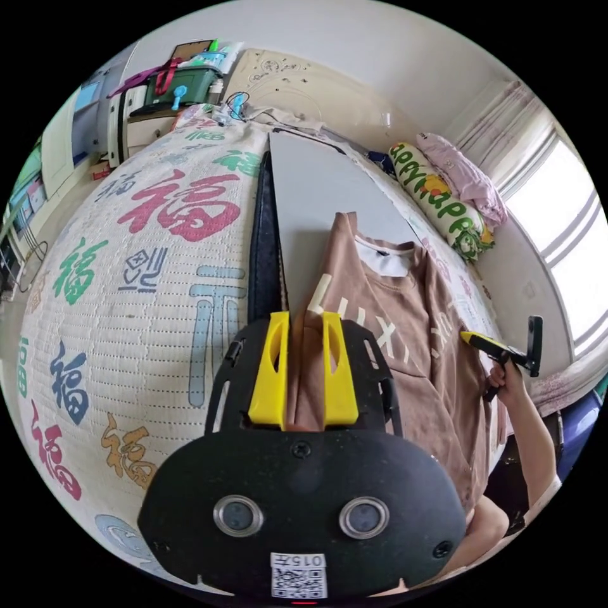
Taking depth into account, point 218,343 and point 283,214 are 10 inches apart.
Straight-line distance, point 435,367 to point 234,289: 15 inches.
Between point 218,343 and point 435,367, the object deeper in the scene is point 435,367.
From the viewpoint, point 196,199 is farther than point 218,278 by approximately 2 inches.
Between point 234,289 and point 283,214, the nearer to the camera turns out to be point 234,289.
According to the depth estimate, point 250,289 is 9 inches from the camera.
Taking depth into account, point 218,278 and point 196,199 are 8 inches apart.
